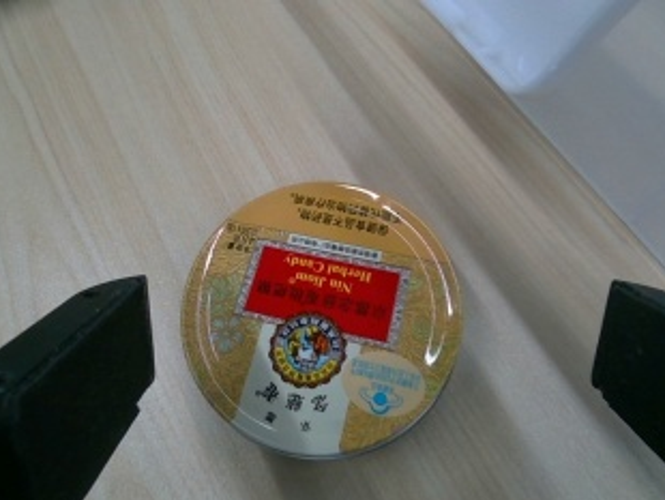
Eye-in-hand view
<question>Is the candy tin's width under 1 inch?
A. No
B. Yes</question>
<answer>A</answer>
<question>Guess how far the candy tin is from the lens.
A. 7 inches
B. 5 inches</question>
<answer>B</answer>
